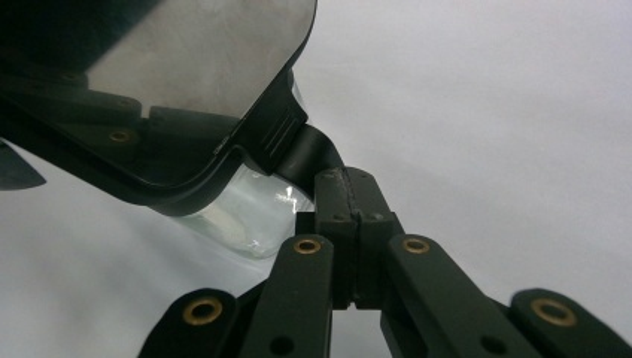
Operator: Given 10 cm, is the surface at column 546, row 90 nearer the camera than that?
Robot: Nope.
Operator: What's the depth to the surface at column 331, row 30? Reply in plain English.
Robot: Its depth is about 22.9 cm.
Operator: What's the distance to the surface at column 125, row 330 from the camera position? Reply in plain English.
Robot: Roughly 16.5 cm from the viewpoint.
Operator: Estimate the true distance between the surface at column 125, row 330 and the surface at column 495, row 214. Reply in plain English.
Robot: approx 18.9 cm
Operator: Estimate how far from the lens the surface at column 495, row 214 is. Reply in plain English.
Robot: About 14.2 cm.
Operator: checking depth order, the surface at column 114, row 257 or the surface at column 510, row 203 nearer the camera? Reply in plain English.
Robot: The surface at column 510, row 203 is nearer.
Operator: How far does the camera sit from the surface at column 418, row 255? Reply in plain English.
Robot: Roughly 6.5 cm from the viewpoint.
